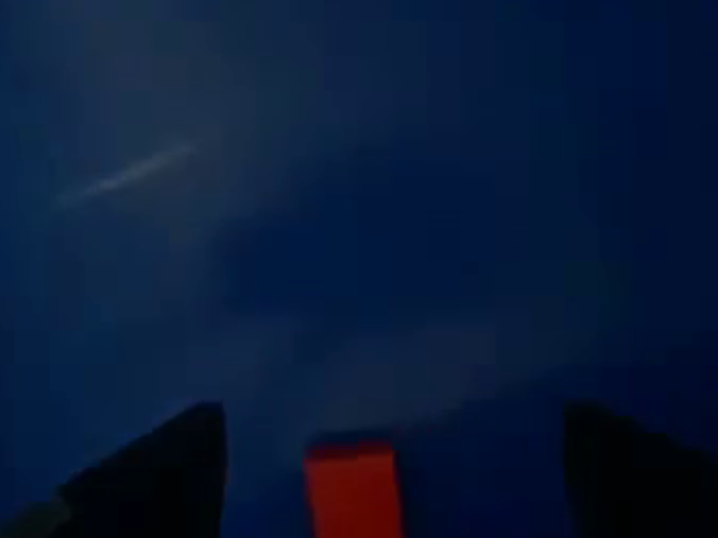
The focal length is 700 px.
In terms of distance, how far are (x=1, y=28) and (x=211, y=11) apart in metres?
0.070

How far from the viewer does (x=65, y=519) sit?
0.210ft

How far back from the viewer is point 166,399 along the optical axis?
23.9 cm

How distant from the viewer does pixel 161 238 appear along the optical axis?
0.236 m

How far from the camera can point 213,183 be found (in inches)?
9.28

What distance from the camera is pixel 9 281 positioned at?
0.763ft

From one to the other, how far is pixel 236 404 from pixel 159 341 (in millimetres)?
34

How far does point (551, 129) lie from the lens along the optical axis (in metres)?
0.239

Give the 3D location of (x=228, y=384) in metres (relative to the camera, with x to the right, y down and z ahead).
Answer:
(-0.046, 0.041, 0.240)

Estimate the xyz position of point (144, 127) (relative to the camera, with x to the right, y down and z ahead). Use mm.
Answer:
(-72, -47, 233)

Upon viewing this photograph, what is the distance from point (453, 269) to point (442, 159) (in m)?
0.037

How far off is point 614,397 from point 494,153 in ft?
0.314

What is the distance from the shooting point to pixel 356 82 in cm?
23.6

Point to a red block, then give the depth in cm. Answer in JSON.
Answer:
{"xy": [359, 536], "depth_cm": 23.5}

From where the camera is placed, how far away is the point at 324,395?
0.242 m
